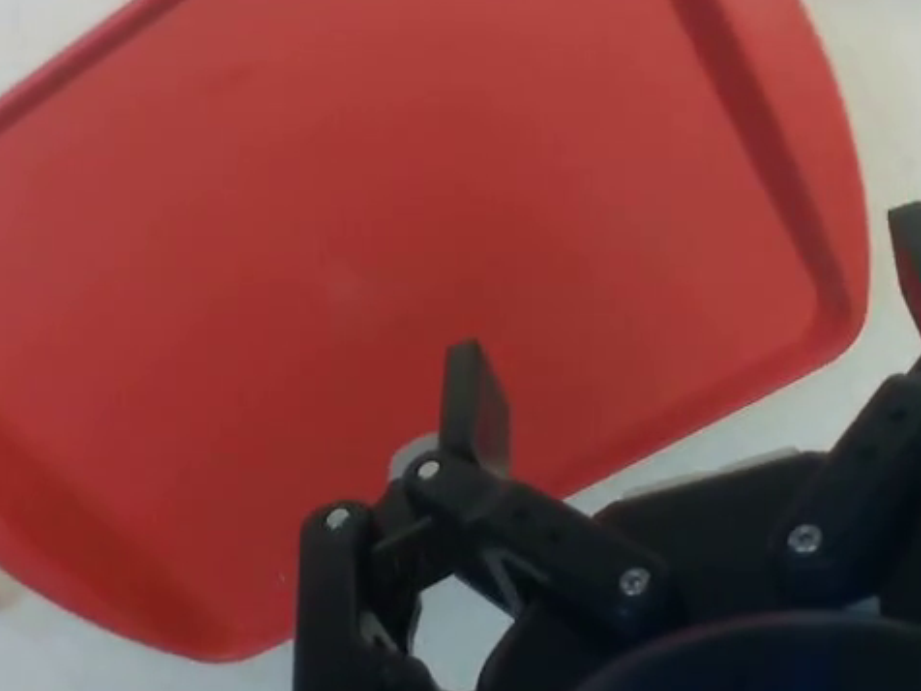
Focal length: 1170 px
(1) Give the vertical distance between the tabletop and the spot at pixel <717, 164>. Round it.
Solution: 0 cm
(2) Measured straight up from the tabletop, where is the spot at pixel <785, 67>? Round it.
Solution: 3 cm
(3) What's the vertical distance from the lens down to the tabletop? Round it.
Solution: 42 cm
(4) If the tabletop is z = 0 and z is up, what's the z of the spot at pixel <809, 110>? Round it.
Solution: 3 cm
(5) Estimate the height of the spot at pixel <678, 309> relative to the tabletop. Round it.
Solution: 0 cm
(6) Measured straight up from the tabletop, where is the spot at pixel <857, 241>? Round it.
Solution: 2 cm
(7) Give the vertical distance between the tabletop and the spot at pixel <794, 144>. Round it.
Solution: 3 cm
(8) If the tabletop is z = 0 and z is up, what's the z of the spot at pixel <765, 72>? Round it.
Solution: 3 cm
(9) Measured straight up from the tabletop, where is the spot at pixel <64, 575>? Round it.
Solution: 3 cm
